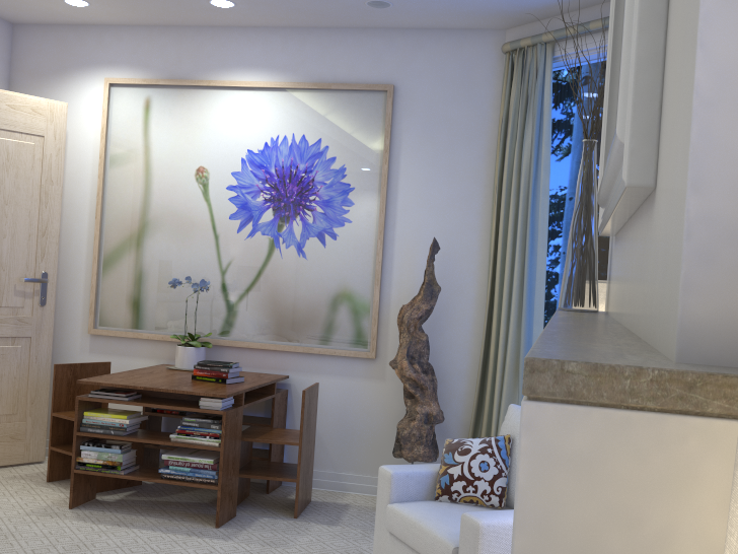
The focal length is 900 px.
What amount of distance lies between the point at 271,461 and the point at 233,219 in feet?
4.37

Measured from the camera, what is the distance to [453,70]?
4735 mm

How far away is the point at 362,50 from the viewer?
4848 millimetres

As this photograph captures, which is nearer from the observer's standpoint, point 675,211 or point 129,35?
point 675,211

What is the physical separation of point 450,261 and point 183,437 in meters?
1.64

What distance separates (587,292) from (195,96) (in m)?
3.72

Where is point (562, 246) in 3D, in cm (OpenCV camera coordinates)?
(94, -15, 437)

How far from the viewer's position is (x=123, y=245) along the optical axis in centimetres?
513

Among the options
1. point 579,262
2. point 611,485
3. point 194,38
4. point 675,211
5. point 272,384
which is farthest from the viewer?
point 194,38

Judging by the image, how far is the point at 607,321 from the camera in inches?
53.5

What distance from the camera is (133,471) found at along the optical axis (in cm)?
423

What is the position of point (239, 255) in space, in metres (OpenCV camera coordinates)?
(-0.71, -0.12, 4.98)

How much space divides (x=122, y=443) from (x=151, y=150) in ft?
5.69

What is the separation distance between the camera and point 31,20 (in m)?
5.21

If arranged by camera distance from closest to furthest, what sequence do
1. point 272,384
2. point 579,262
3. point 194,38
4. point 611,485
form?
point 611,485
point 579,262
point 272,384
point 194,38

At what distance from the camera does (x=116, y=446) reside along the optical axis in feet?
13.7

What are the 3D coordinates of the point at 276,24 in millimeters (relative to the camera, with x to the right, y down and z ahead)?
(-504, -1371, 4908)

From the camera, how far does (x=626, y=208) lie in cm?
109

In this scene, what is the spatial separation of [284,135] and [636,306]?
4069mm

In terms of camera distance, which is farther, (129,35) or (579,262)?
(129,35)

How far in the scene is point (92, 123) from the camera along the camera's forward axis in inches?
204

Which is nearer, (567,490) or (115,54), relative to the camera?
(567,490)

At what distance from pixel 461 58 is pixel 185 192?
66.7 inches
